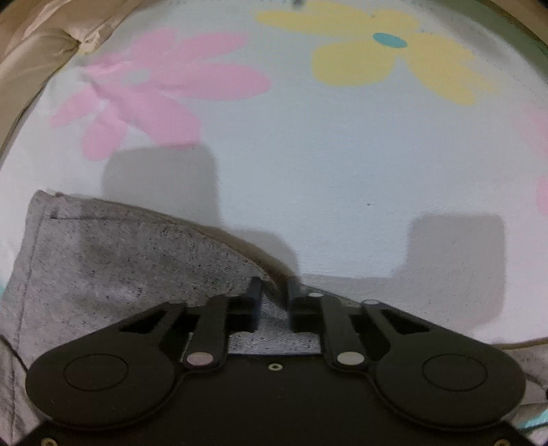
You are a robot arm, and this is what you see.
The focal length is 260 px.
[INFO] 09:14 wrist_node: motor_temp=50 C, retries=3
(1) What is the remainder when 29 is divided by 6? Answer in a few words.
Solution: The remainder is 5.
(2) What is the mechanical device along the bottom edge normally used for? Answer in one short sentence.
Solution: It is normally used for grasping and holding objects.
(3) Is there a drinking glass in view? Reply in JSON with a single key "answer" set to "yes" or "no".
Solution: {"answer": "no"}
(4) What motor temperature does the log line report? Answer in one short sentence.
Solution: The log line reports a motor temperature of 50 C.
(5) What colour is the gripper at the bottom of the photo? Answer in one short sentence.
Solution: The gripper is black.
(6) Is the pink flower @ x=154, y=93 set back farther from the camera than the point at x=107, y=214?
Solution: yes
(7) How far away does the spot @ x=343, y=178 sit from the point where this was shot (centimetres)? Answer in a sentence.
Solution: Seen from the camera, the spot @ x=343, y=178 lies at a depth of 17.8 centimetres.
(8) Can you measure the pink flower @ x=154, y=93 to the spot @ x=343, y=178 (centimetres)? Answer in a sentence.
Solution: The estimated distance from the spot @ x=343, y=178 to the pink flower @ x=154, y=93 is 20.6 centimetres.
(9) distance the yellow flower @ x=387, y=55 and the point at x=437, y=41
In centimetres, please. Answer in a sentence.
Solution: distance from the yellow flower @ x=387, y=55 to the point at x=437, y=41 is roughly 14.1 centimetres
